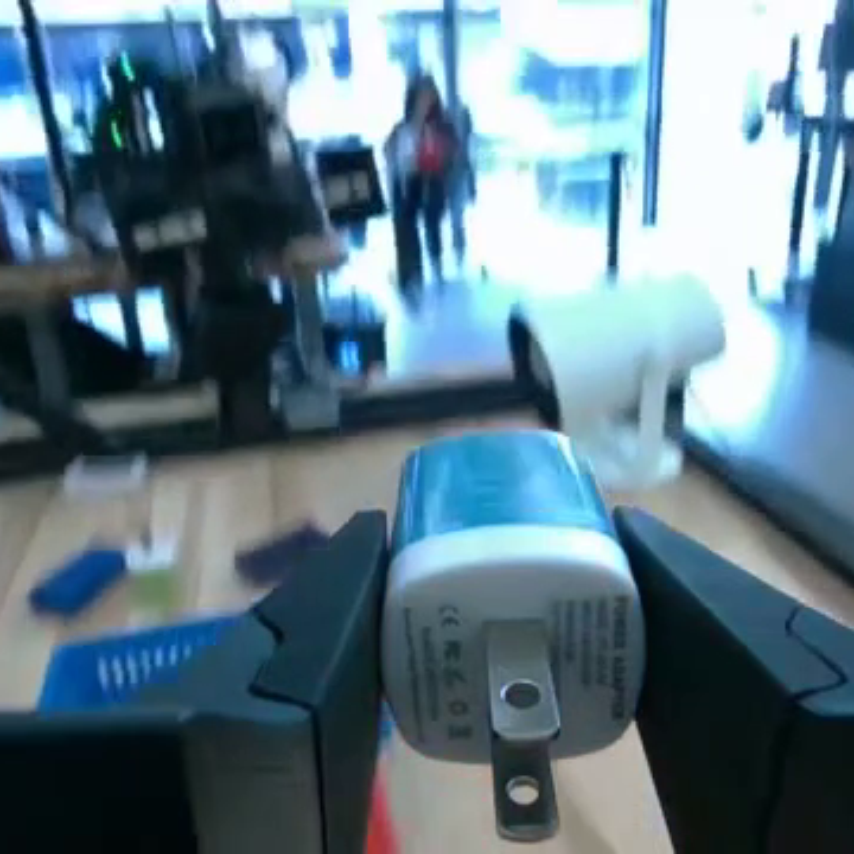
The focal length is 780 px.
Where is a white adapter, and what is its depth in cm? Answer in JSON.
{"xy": [515, 617], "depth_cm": 8.6}
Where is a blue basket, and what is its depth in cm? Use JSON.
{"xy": [107, 665], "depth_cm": 39.0}
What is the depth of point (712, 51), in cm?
367.6
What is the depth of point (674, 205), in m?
4.02
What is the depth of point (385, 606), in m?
0.09
